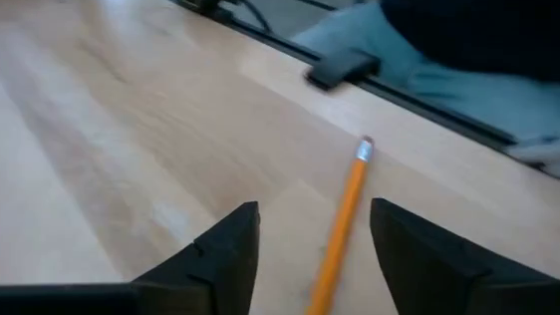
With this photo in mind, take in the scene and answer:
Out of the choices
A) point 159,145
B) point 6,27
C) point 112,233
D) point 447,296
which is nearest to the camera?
point 447,296

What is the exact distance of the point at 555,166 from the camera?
0.16m

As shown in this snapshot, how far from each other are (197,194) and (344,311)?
9.1 cm

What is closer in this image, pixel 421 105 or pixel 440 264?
pixel 440 264

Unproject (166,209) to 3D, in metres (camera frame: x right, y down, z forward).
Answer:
(-0.057, 0.026, 0.164)

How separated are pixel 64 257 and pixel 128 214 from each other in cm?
3.2

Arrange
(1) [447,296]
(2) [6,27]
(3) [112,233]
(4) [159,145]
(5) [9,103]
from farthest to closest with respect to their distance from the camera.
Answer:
(2) [6,27] → (5) [9,103] → (4) [159,145] → (3) [112,233] → (1) [447,296]

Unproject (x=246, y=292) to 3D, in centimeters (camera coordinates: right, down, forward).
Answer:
(-0.9, 3.6, 8.6)

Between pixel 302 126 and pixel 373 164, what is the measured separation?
0.167ft

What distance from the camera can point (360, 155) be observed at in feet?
0.59

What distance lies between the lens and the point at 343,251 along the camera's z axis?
0.14 metres

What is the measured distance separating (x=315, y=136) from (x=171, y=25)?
0.22 m

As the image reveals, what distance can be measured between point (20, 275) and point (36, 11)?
355mm

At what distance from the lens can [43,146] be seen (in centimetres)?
20.3

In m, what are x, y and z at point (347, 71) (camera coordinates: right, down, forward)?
(0.049, -0.062, 0.232)

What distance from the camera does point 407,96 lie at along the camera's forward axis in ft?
0.72

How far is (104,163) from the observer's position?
19.0 centimetres

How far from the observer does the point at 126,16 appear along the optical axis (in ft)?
1.12

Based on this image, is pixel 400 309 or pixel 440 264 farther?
pixel 400 309

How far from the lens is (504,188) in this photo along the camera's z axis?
162 millimetres

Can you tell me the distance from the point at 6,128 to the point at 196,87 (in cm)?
13.0

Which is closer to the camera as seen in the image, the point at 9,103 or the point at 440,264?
the point at 440,264

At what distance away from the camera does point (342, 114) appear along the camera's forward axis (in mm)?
210
